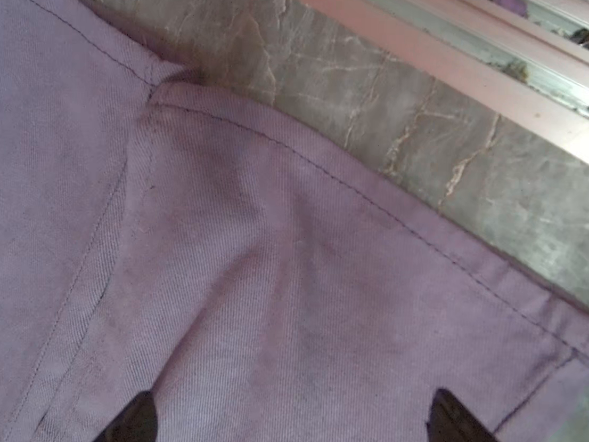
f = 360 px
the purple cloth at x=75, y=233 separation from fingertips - 157 millimetres
